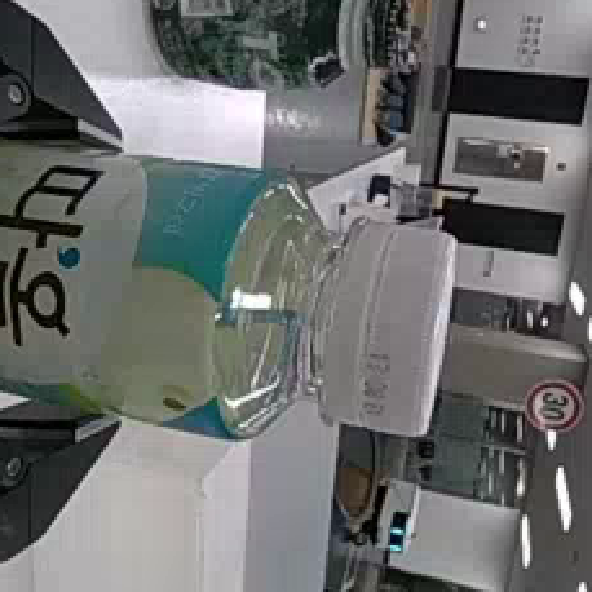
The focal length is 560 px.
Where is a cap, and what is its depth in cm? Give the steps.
Position in the image: (389, 327)
Edges: (371, 427), (397, 222)
Size in pixels = √((397 - 371)² + (427 - 222)²) = 207 px
Real size ≈ 3.9 cm
Distance = focal length × real size / size in pixels = 560 × 3.9 / 207 = 10.6 cm
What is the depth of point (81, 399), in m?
0.11
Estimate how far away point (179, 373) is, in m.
0.10
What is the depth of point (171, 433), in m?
0.27
